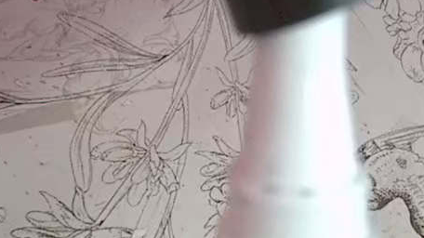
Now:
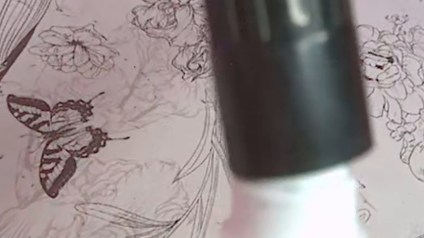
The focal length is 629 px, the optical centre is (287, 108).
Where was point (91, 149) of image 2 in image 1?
out of view
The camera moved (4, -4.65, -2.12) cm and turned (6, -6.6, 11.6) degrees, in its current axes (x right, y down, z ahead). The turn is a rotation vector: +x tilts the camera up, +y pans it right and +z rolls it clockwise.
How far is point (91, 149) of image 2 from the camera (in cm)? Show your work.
Same point in image 1: out of view, so can't triangulate
Depth: about 42.3 cm
